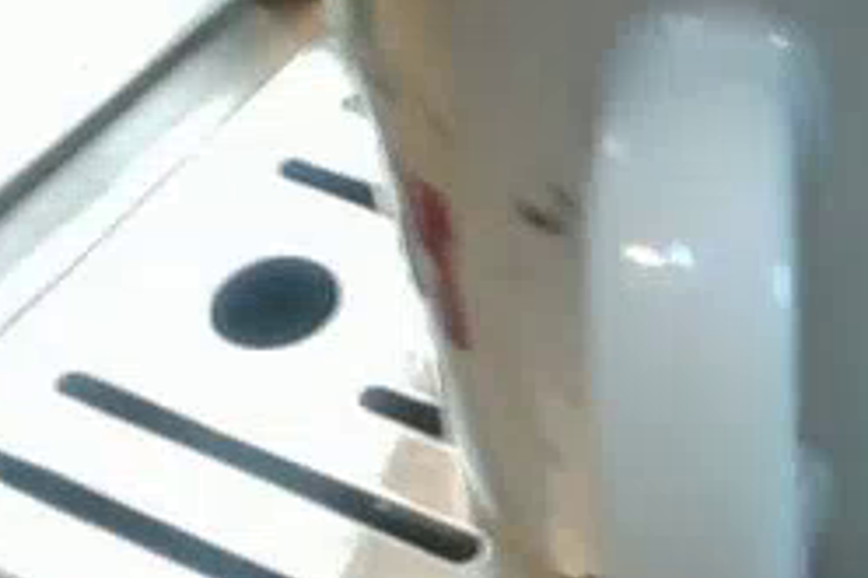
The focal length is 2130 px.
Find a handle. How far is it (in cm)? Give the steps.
Pixel: (705, 106)
Opposite edges: (595, 409), (794, 410)
Span in pixels = √((794 - 595)² + (410 - 409)²) = 199 px
True span ≈ 1.5 cm
Distance = focal length · true span / span in pixels = 2130 · 1.5 / 199 = 16.1 cm
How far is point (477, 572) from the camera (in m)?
0.24
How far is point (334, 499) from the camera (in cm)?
24.9
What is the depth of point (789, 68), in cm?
16.9
